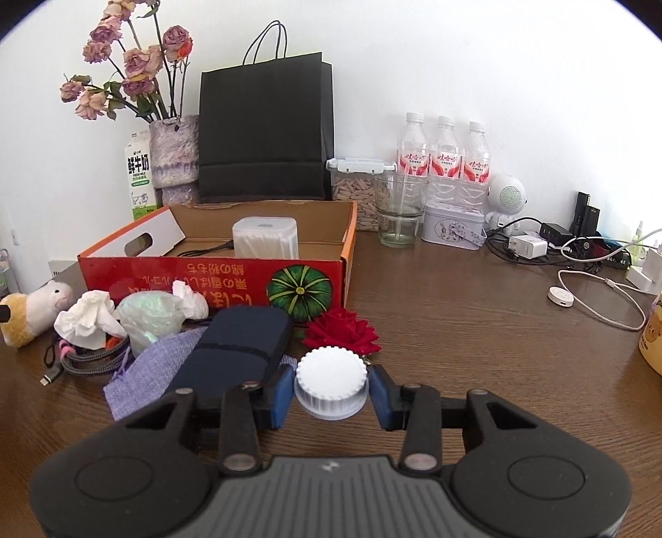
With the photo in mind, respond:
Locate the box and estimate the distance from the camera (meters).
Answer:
(173, 277), 0.276 meters

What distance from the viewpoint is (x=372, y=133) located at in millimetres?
552

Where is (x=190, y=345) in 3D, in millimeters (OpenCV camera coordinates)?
(-119, 39, 238)

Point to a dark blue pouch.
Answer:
[236,356]

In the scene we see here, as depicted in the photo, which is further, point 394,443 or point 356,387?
point 394,443

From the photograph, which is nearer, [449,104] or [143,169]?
[449,104]

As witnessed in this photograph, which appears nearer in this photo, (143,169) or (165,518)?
(165,518)

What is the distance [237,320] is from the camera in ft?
0.800

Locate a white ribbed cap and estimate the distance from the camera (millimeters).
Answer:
(331,382), 123 millimeters

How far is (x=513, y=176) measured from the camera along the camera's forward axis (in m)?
0.500

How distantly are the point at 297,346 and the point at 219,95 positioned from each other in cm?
50.2

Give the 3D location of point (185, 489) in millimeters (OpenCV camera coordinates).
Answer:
(-27, 35, 44)

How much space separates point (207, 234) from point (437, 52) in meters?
0.569

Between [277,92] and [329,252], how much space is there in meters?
0.305

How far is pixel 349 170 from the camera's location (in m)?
0.485

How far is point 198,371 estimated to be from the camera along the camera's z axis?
192 millimetres

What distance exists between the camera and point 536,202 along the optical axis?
54.5 cm

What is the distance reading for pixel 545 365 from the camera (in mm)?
236

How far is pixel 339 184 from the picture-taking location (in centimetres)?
51.0

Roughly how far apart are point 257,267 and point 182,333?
8.6 centimetres
